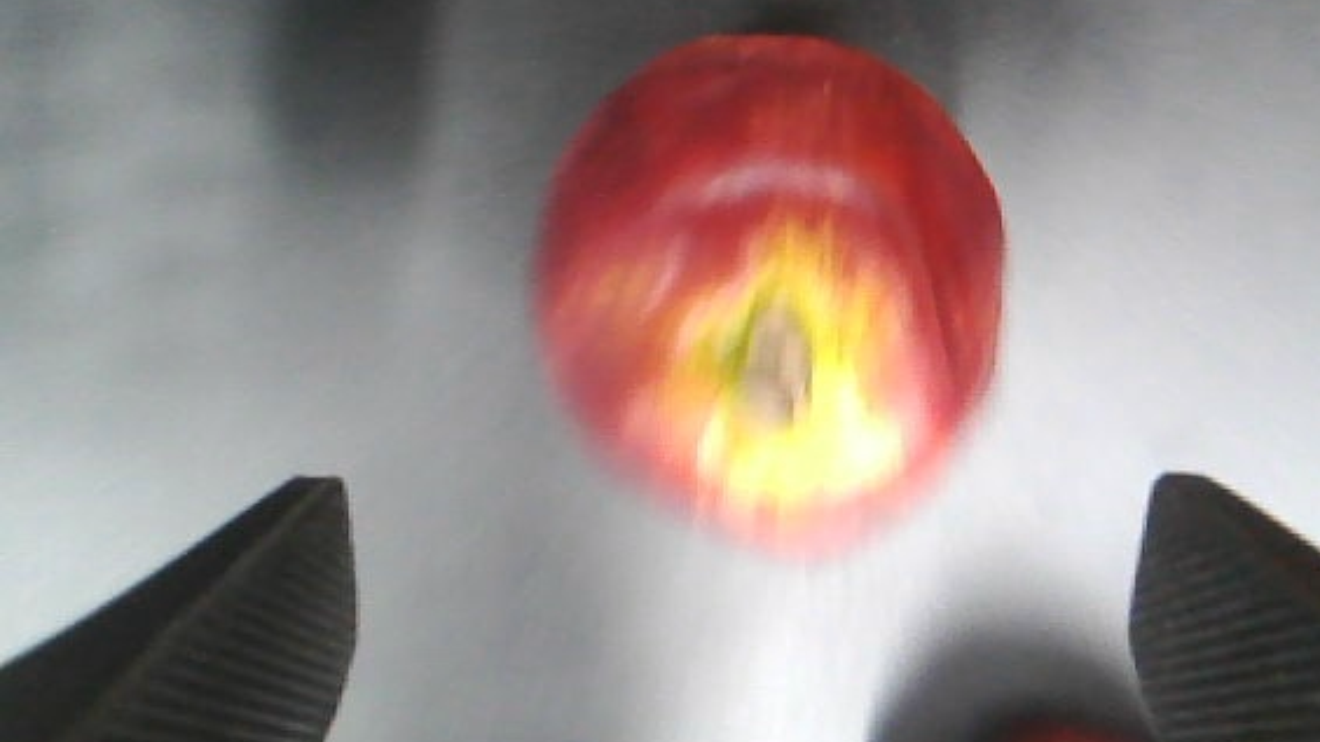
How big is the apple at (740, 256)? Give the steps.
True size ≈ 6.3 cm
Edge pixels: (571, 143), (970, 410)
Size in the image = √((970 - 571)² + (410 - 143)²) = 480 px
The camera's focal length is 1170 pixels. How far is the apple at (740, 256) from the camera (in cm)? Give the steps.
Distance from the camera = focal length · true size / size in the image = 1170 · 6.3 / 480 = 15.4 cm
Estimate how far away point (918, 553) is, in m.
0.219
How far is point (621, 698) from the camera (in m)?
0.226
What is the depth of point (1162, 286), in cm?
20.9
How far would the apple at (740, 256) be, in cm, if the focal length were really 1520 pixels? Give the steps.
Distance from the camera = focal length · true size / size in the image = 1520 · 6.3 / 480 = 19.9 cm
